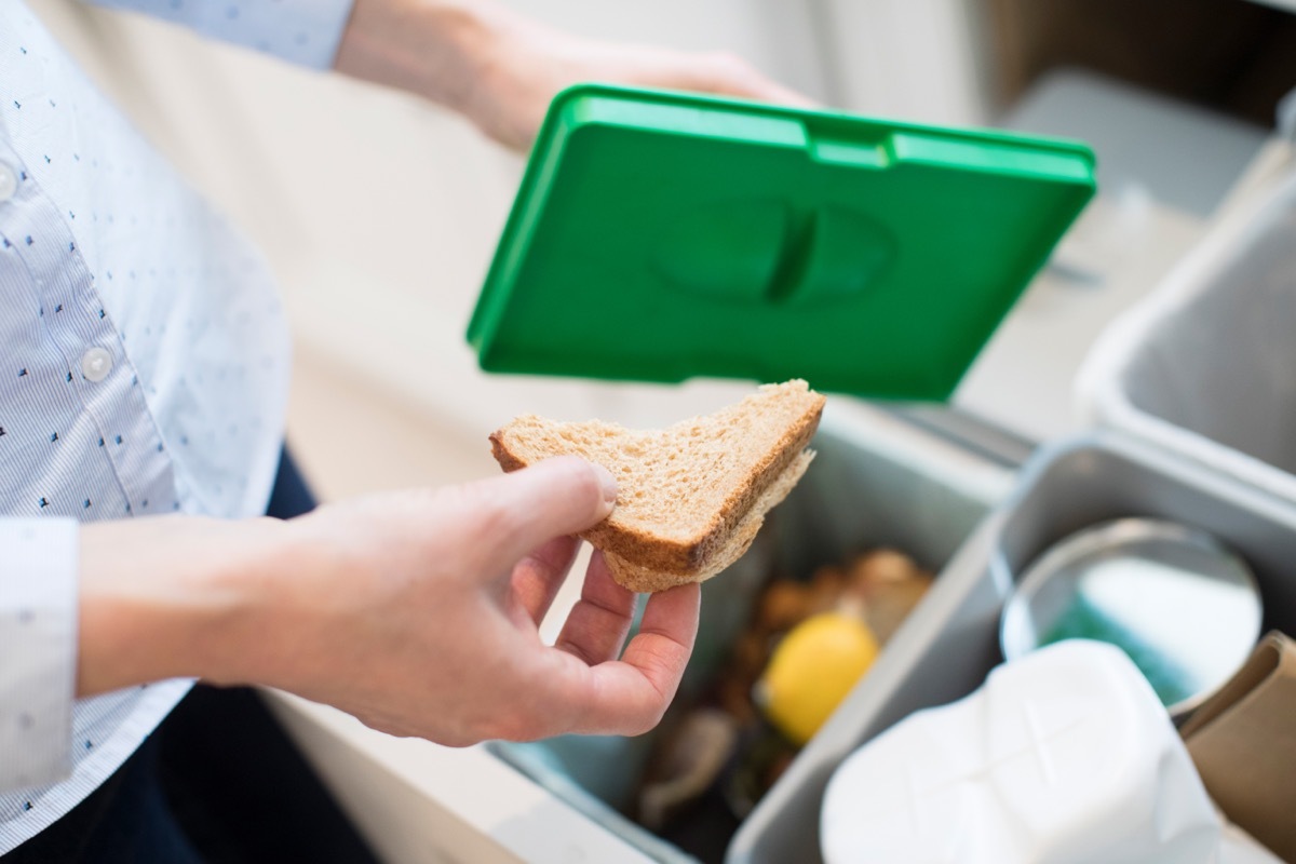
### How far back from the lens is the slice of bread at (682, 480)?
504 millimeters

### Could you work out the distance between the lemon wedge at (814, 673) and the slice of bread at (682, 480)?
202 millimeters

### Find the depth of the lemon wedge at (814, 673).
675 millimeters

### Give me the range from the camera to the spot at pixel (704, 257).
576 millimeters

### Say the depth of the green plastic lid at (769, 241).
568 millimeters

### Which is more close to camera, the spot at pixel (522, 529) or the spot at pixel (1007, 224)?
the spot at pixel (522, 529)

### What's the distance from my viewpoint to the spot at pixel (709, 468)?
506 millimeters

